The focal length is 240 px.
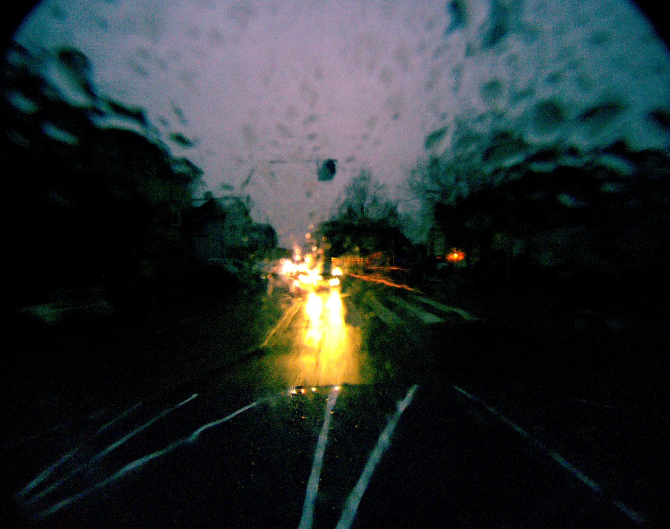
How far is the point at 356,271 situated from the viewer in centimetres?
2703

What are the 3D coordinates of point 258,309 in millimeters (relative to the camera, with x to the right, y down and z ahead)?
(-2873, 1545, 8670)

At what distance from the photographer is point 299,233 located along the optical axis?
35.4 feet

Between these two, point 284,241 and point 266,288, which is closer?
point 284,241

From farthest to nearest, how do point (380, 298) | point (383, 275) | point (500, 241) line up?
point (500, 241) > point (383, 275) > point (380, 298)

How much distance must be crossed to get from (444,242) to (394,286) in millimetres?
37542

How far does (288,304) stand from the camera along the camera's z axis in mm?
9766

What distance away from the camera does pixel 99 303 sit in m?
5.56

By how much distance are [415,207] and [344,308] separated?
6811 mm

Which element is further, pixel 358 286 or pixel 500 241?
pixel 500 241

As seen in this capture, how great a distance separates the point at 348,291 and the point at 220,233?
1695cm

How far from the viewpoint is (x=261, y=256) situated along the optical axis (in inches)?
1545

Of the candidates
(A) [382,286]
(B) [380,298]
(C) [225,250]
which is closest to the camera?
(B) [380,298]

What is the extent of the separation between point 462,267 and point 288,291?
20.3m

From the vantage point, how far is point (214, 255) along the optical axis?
23.9m

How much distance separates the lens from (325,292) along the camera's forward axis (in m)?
15.4

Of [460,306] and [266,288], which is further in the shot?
[266,288]

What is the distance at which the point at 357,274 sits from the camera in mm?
25878

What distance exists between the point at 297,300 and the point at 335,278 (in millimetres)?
5848

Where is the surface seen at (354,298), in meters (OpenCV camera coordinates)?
(0.82, 1.42, 10.44)

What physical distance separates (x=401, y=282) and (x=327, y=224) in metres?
54.7

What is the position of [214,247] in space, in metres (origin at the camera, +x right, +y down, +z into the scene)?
(-12.38, -2.04, 23.86)

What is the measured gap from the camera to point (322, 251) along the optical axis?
6600 cm
